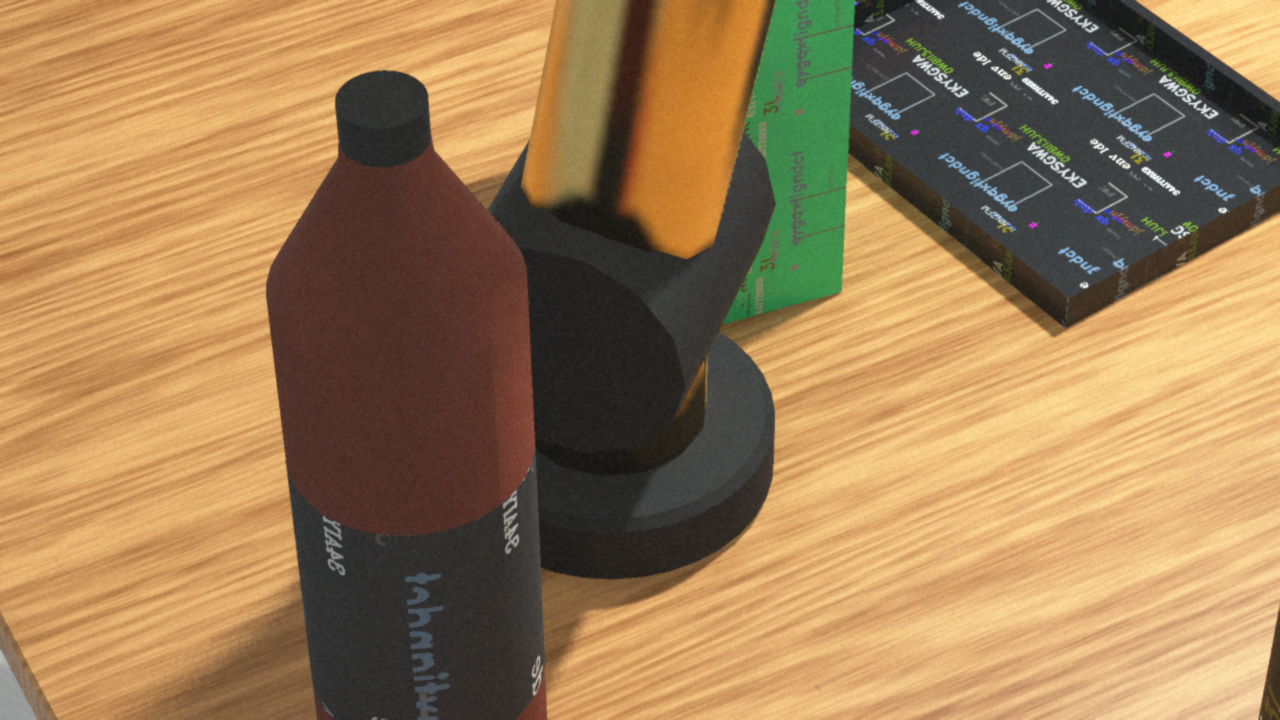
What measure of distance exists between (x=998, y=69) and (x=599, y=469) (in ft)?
1.17

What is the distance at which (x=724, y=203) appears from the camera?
4.061ft

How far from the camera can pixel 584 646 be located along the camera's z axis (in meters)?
1.28

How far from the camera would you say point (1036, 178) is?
1.48m

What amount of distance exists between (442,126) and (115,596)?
32.0cm

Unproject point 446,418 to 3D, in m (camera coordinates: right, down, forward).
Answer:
(-0.064, 0.019, 1.075)

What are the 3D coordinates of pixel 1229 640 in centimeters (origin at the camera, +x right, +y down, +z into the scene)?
(23.3, 11.1, 127.6)

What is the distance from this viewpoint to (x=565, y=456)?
4.252ft

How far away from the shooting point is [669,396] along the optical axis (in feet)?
4.03

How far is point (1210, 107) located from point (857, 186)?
176 mm

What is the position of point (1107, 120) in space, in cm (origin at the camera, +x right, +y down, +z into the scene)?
(21.8, -11.2, 150.8)

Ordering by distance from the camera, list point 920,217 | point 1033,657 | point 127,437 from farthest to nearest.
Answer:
point 920,217
point 127,437
point 1033,657

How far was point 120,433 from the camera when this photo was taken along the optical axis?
4.486 ft

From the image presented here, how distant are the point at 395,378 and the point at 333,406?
28mm

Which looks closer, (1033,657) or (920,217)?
(1033,657)

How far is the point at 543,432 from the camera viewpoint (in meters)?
1.27

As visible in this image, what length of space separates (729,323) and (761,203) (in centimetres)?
14.1

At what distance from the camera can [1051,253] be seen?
56.71 inches

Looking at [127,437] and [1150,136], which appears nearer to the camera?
[127,437]

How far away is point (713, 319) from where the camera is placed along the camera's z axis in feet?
4.08

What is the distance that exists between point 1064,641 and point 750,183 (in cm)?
21.9

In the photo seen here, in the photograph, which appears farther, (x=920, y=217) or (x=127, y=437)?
(x=920, y=217)

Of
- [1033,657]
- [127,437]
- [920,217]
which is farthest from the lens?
[920,217]
